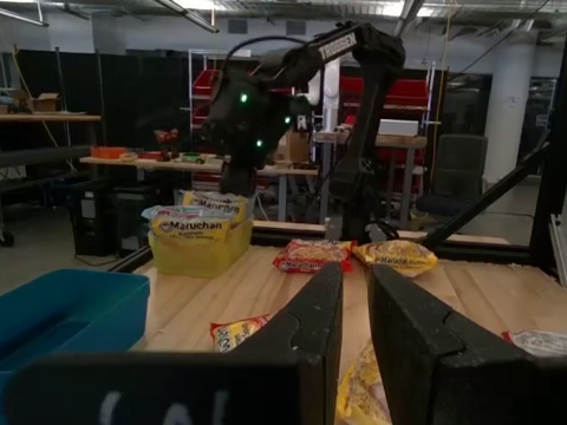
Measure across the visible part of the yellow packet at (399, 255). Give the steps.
True span ≈ 12.7 cm
Edge pixels: (363, 245), (435, 266)
Apparent span = √((435 − 363)² + (266 − 245)²) = 75 px
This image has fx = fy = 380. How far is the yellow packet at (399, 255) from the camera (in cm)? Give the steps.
Depth = focal length × true span / apparent span = 380 × 12.7 / 75 = 64.3 cm
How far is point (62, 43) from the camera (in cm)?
464.8
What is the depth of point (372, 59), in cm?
72.7
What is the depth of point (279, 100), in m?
0.572
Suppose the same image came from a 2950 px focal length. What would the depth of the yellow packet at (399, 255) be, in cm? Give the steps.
Depth = focal length × true span / apparent span = 2950 × 12.7 / 75 = 499.5 cm
